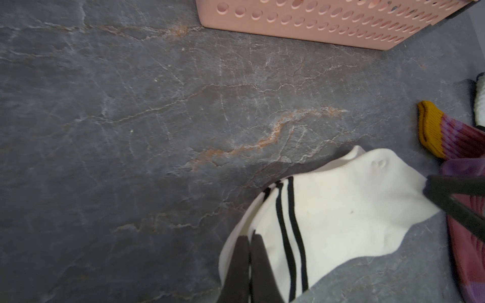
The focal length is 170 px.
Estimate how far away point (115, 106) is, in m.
0.114
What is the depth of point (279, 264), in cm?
11.6
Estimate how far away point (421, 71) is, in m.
0.279
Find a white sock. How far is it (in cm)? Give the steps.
Pixel: (351, 209)
Edge pixels: (297, 174), (340, 264)
Size in pixels = sqrt((340 - 297)^2 + (264 - 174)^2) = 100 px
Real size: about 8.3 cm
Distance from the camera = focal length * real size / size in pixels = 170 * 8.3 / 100 = 14.1 cm
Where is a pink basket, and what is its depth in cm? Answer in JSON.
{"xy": [374, 24], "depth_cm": 18.2}
